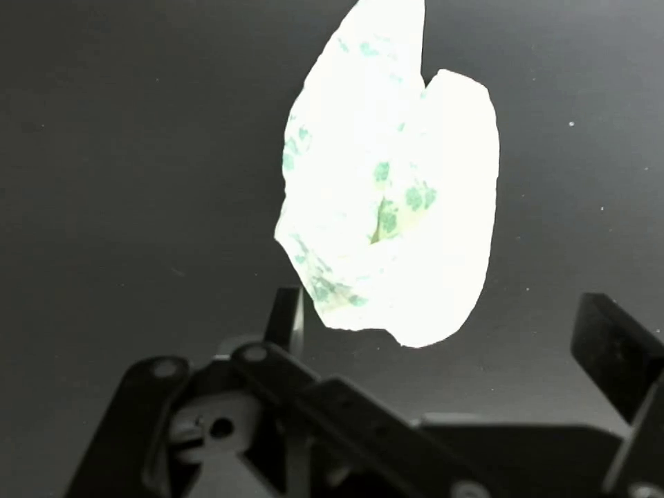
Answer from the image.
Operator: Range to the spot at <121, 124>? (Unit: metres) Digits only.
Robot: 0.361
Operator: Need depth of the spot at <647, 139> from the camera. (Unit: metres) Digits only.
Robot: 0.302
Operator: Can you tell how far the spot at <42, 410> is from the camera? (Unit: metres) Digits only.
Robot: 0.490
